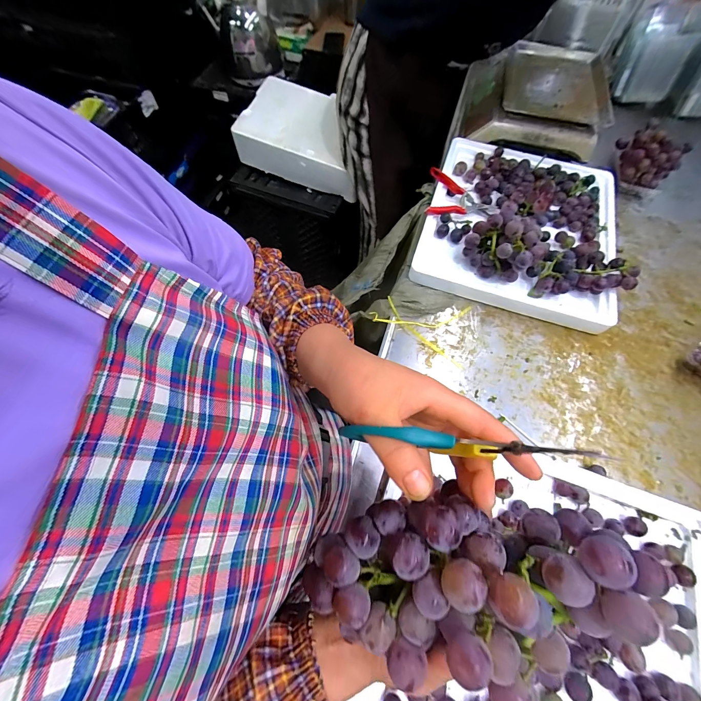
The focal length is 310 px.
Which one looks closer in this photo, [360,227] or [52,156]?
[52,156]

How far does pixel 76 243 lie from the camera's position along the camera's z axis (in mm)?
152

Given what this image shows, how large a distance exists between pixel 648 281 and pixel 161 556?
870mm

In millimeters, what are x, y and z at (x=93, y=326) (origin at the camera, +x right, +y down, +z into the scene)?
(-132, -13, 159)

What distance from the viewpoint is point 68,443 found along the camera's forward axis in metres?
0.143

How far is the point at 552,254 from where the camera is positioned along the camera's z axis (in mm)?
583

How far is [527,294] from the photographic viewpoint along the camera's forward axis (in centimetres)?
60.0

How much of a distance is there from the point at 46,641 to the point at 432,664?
21.5 cm

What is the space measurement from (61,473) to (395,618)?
0.707 feet

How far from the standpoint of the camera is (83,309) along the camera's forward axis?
0.158 m

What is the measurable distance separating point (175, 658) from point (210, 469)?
0.307ft

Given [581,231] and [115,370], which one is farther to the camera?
[581,231]

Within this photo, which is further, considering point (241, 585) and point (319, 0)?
point (319, 0)

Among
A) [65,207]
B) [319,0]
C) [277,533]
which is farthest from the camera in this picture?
[319,0]

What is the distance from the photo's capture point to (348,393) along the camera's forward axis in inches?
8.22

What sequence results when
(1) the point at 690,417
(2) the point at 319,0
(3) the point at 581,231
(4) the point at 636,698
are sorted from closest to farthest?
(4) the point at 636,698
(1) the point at 690,417
(3) the point at 581,231
(2) the point at 319,0

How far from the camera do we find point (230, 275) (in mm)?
270

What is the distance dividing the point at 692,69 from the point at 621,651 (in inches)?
48.14

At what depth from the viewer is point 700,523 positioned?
42.4 cm

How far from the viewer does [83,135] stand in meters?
0.170

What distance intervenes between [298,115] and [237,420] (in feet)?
3.763

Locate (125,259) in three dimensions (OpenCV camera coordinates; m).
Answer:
(-0.122, -0.049, 0.167)

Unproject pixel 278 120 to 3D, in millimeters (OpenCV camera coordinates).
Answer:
(-233, -745, 1003)
